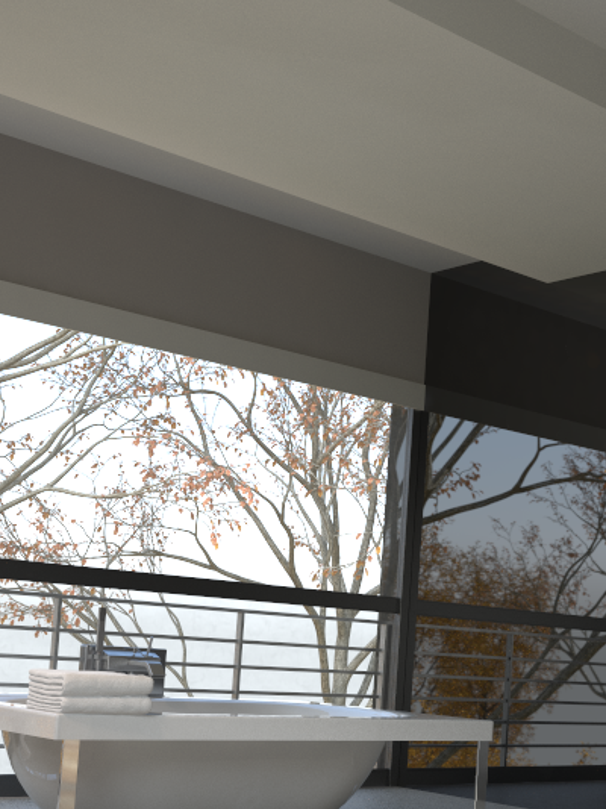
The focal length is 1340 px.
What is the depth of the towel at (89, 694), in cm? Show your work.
Opposite edges: (28, 690), (151, 693)
True span ≈ 40.6 cm
Apparent span = √((151 − 28)² + (693 − 690)²) = 123 px
Depth = focal length × true span / apparent span = 1340 × 40.6 / 123 = 442.3 cm
